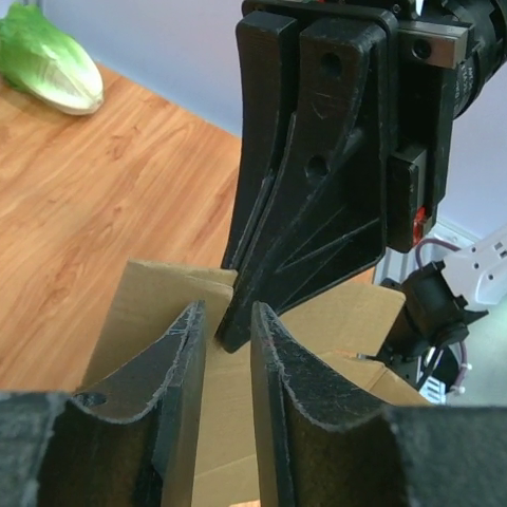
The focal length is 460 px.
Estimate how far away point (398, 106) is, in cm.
15.8
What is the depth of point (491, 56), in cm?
18.0
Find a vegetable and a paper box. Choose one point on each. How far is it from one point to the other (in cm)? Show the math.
Vegetable: at (37, 57), depth ≈ 60.5 cm
Paper box: at (339, 324), depth ≈ 25.2 cm
Gap in the image plane ≈ 44.0 cm
Depth gap = 60.5 - 25.2 = 35.3 cm
Distance = √(gap in the image plane² + depth gap²) = √(44.0² + 35.3²) = 56.4 cm
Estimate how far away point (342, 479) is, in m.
0.045
